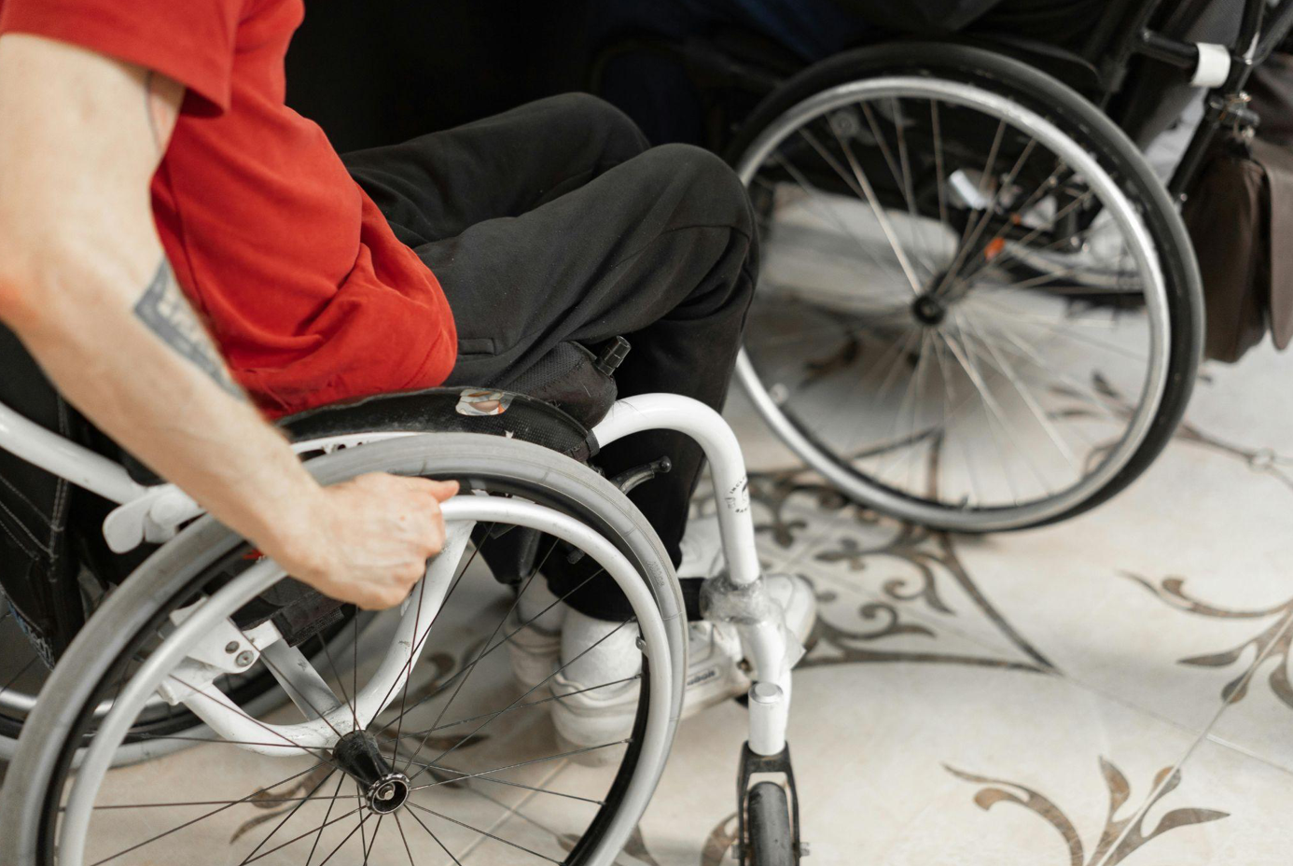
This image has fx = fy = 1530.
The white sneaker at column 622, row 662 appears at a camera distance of 1.53 metres.
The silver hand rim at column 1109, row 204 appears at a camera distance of 1.60 metres.
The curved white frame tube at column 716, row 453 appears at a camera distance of 1.35 metres.
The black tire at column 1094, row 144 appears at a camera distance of 1.60 metres.
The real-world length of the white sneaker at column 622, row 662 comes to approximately 0.28 metres.
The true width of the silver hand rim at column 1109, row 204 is 0.51 metres.
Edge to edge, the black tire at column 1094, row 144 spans 0.49 metres.
